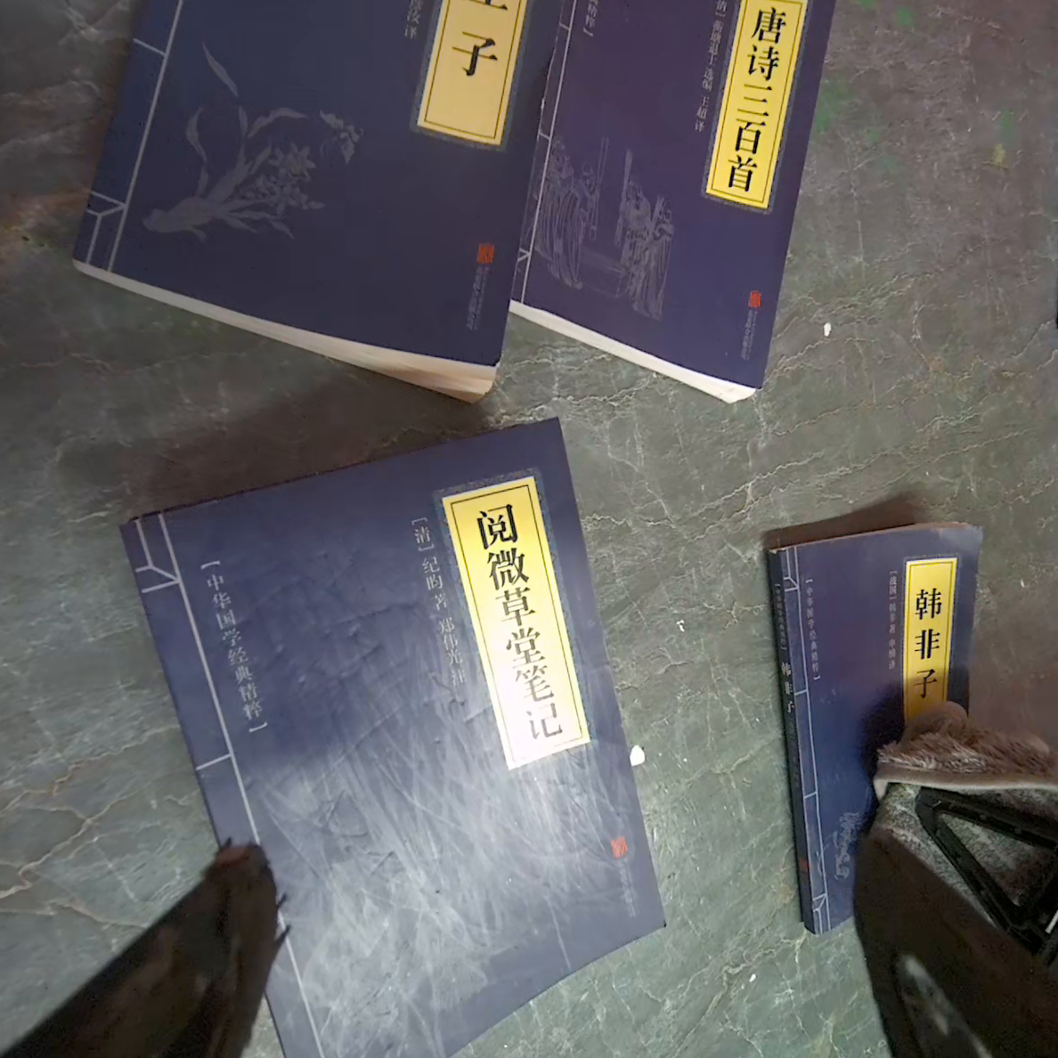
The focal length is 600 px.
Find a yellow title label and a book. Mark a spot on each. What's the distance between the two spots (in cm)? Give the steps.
Yellow title label: pixel (504, 558), depth ≈ 19.4 cm
Book: pixel (373, 603), depth ≈ 18.6 cm
Gap across the image ≈ 4.1 cm
Depth gap = 19.4 - 18.6 = 0.8 cm
Straight-line distance = √(gap across the image² + depth gap²) = √(4.1² + 0.8²) = 4.2 cm
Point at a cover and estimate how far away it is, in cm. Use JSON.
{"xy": [308, 187], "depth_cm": 20.2}
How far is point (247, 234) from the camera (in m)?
0.196
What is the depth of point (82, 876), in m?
0.180
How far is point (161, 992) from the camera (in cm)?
6.9
